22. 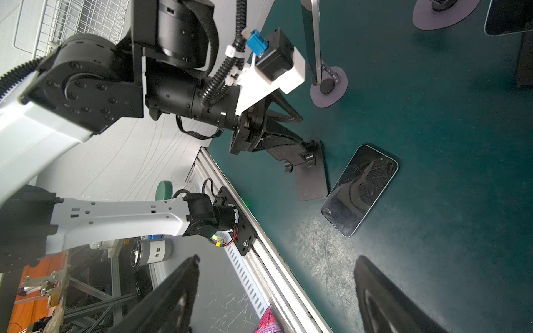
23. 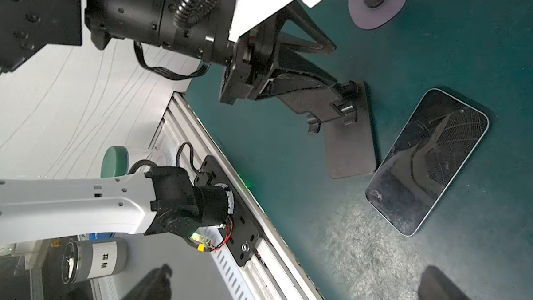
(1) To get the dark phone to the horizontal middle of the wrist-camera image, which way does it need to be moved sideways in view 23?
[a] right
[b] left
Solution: b
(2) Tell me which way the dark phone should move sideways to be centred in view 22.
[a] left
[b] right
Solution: a
